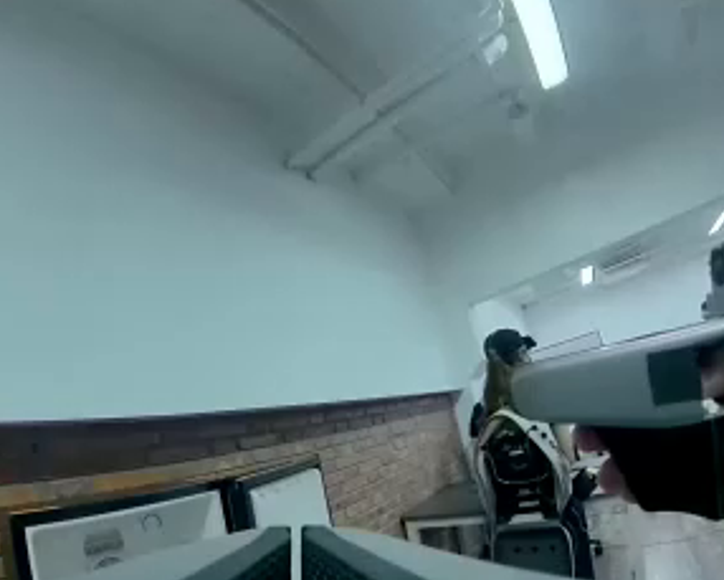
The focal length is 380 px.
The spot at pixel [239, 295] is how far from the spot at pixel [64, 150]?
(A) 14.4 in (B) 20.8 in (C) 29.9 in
C
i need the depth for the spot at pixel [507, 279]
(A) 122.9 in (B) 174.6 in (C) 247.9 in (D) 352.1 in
A
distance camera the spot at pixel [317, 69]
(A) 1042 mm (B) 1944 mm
B
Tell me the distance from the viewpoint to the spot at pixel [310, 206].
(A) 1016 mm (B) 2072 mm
B
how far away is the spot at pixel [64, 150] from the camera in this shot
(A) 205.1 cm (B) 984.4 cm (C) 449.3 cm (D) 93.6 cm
D
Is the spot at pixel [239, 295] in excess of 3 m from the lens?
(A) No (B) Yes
A
